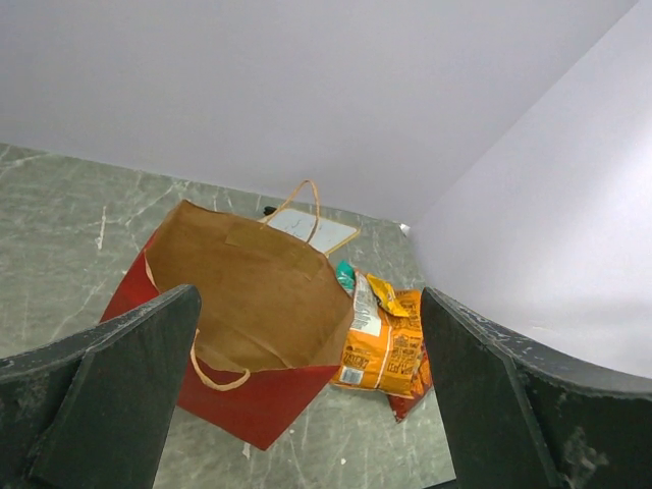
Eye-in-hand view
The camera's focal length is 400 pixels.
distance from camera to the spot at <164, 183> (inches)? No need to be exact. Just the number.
34
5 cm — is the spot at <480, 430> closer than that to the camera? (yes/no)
no
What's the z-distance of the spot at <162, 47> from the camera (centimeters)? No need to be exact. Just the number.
68
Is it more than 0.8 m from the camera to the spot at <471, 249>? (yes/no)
yes
